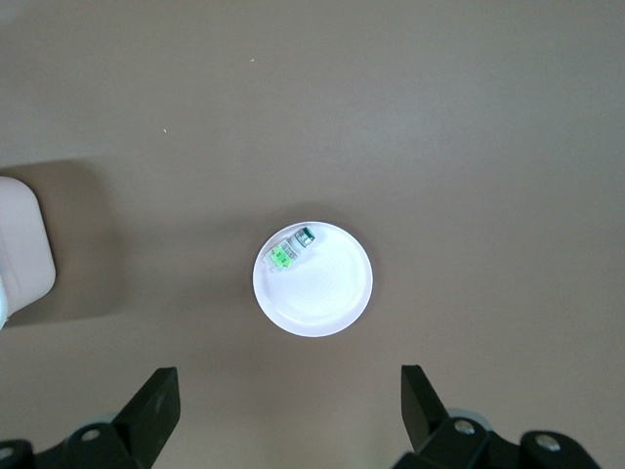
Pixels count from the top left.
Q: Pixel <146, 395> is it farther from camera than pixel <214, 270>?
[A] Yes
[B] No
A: B
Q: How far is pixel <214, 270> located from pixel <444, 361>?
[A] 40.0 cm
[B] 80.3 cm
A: A
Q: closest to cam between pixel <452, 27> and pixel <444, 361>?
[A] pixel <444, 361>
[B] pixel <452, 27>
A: B
